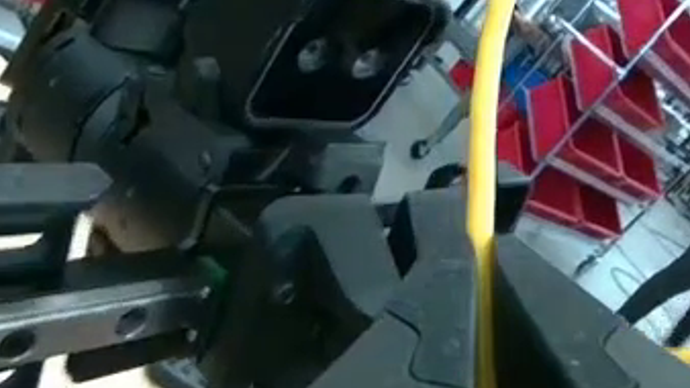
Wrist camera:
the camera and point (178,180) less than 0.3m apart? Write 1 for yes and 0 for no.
1
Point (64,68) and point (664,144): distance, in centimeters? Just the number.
364.3
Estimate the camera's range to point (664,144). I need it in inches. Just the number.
132.7
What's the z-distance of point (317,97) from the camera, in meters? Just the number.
0.167
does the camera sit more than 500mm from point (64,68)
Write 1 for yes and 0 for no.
0
